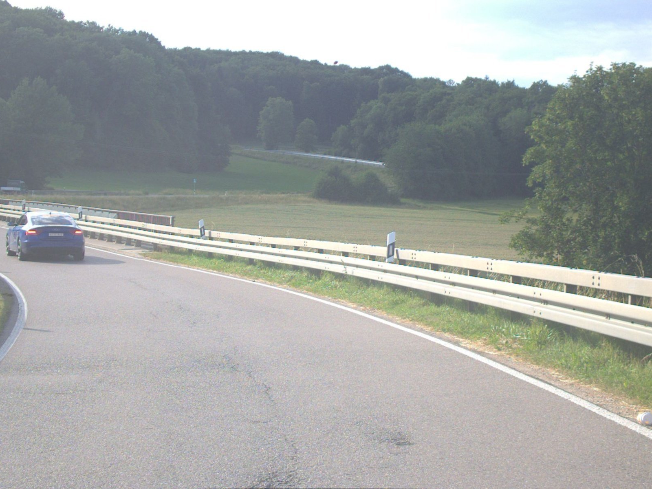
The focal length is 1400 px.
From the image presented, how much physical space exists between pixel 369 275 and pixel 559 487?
54.2 feet

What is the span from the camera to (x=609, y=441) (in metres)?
9.30

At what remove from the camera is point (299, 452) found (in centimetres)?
913

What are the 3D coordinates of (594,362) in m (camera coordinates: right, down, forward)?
(2.53, 1.10, 13.24)

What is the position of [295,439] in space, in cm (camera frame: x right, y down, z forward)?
(-21, 133, 956)

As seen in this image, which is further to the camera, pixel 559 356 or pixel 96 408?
pixel 559 356

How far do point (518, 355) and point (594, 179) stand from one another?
134 ft

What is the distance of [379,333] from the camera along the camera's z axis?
1772 centimetres

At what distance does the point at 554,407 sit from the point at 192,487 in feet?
12.7

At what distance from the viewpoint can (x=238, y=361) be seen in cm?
1470

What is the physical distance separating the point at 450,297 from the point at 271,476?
12415 mm

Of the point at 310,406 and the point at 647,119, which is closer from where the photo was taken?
the point at 310,406

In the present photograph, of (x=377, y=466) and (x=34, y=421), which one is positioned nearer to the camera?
(x=377, y=466)

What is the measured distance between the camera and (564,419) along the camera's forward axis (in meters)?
10.3

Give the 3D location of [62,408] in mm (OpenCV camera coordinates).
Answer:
(-2166, 1333, 11428)

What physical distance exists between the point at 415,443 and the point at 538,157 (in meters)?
47.0

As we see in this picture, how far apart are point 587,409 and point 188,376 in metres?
4.25

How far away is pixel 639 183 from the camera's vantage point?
5447cm

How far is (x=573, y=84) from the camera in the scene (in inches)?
2171

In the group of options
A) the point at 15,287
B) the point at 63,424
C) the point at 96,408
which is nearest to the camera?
the point at 63,424

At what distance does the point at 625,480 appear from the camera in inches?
312

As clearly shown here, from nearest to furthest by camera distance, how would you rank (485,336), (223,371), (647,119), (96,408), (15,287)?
(96,408) → (223,371) → (485,336) → (15,287) → (647,119)

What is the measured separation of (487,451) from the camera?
893 centimetres
